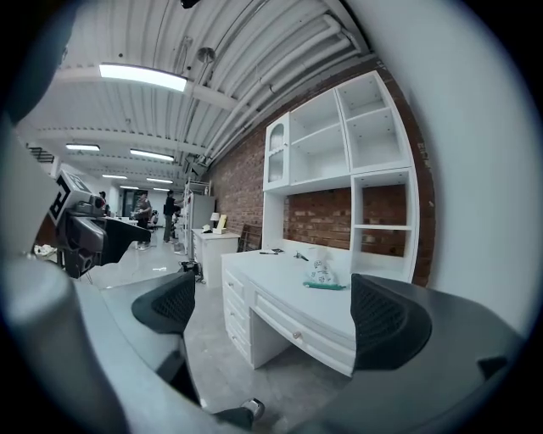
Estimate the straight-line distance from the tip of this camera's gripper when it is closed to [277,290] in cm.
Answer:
41.8

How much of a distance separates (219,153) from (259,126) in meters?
1.392

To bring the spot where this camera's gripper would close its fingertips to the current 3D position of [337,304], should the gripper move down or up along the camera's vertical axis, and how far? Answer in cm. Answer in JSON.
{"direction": "down", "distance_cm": 23.7}

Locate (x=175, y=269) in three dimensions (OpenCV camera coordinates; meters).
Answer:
(-1.820, 1.020, 2.000)

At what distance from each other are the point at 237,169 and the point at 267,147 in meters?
1.305

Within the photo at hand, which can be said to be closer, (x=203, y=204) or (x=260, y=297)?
(x=260, y=297)

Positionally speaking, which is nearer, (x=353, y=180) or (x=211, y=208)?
(x=353, y=180)

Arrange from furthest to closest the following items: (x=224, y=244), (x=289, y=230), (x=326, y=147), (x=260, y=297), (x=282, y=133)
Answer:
(x=224, y=244)
(x=289, y=230)
(x=282, y=133)
(x=326, y=147)
(x=260, y=297)

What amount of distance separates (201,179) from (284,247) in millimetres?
4347

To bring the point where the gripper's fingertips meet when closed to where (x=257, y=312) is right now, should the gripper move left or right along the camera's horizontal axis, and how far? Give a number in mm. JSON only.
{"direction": "left", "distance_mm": 55}

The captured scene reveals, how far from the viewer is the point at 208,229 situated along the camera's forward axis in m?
2.134

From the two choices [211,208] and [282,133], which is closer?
[282,133]

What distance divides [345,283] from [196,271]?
89.95 inches

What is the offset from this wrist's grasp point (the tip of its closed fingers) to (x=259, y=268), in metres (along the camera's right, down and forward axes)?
(-0.059, 0.236, 0.564)

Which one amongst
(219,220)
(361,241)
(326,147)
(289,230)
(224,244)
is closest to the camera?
(361,241)

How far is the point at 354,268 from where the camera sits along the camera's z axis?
1.947ft

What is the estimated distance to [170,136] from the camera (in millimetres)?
2445

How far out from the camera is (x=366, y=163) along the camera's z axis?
27.17 inches

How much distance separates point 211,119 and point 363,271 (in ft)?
10.540

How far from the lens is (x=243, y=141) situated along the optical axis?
7.192 feet

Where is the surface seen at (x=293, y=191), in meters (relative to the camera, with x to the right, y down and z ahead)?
(0.195, -0.202, 1.084)

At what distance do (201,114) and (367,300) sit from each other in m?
3.075

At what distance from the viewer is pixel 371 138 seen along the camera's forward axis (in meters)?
0.651

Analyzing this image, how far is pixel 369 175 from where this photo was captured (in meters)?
0.508

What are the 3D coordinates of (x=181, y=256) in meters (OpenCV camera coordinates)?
(-2.232, 1.018, 2.727)

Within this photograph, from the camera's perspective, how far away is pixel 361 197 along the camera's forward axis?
0.670 metres

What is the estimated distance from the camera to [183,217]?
3.253m
